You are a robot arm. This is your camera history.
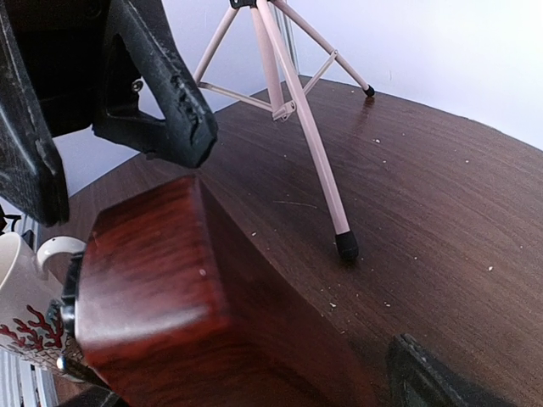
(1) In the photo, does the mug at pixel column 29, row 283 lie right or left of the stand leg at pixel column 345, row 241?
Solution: left
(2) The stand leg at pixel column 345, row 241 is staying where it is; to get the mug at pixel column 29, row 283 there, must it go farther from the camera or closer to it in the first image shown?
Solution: farther
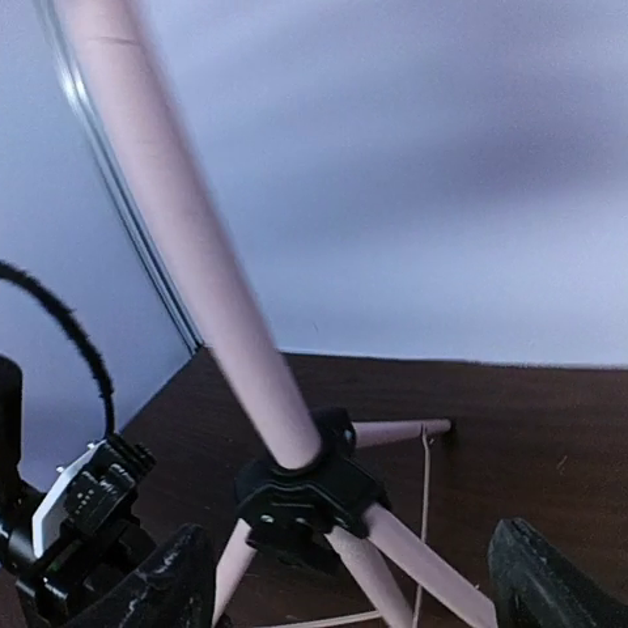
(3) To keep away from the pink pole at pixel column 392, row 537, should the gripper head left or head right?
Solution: left
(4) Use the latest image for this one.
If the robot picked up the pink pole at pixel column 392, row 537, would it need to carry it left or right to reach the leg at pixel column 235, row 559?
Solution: left
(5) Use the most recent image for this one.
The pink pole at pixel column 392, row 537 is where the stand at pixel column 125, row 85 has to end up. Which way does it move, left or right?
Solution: right
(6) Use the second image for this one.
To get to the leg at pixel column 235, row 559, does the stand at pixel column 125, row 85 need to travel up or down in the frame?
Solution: down
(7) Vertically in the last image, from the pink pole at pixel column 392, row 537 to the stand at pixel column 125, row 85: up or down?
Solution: up
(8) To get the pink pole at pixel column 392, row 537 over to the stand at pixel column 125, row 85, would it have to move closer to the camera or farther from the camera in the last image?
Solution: closer
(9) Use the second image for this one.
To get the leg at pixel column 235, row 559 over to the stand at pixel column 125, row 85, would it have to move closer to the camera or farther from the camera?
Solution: closer
